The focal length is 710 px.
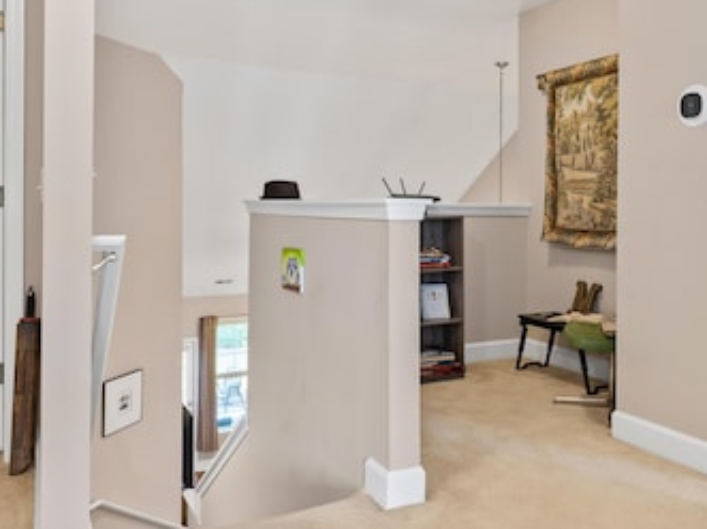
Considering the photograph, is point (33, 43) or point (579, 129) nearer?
point (33, 43)

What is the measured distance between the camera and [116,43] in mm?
3997

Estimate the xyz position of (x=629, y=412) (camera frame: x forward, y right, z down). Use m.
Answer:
(3.03, 1.18, 0.63)

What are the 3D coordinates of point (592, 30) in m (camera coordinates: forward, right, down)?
(4.09, 1.44, -1.40)

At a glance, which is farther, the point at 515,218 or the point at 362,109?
the point at 362,109

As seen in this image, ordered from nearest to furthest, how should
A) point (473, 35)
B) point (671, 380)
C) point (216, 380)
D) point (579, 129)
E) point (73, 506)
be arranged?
point (73, 506)
point (671, 380)
point (579, 129)
point (473, 35)
point (216, 380)

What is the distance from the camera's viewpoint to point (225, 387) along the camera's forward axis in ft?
28.5

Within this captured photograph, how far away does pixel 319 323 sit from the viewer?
318cm

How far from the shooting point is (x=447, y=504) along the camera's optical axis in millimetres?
2484

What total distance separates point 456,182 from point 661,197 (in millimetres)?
3679

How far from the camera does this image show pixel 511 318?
191 inches

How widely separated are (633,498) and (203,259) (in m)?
4.80

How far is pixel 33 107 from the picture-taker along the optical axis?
9.42ft

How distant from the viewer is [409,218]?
2.51 metres

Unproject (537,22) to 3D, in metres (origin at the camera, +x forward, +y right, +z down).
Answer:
(4.55, 1.22, -1.61)

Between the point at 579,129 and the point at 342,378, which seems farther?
the point at 579,129

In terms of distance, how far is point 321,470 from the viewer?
126 inches

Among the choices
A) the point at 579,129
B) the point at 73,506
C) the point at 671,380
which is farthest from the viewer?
the point at 579,129

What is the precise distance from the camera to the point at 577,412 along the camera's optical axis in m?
3.49

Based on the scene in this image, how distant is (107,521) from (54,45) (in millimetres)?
2458

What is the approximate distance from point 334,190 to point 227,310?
184 centimetres

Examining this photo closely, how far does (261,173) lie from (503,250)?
2322 mm

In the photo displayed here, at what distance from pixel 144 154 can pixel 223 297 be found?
3.38 metres
